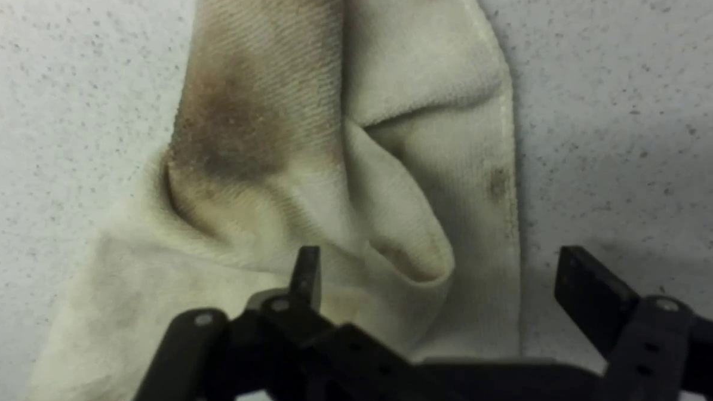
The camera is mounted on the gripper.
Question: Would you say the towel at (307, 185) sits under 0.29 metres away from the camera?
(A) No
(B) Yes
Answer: (B)

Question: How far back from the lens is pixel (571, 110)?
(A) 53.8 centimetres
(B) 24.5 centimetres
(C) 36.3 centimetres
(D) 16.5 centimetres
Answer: (D)

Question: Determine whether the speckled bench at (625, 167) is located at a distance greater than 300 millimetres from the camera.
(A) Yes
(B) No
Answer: (B)

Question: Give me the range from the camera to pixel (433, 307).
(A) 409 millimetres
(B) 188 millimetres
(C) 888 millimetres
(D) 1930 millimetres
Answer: (B)

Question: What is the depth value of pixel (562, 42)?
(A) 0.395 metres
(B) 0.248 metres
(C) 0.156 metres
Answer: (C)

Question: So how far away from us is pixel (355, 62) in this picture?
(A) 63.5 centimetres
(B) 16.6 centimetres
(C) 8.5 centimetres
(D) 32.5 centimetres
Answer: (B)

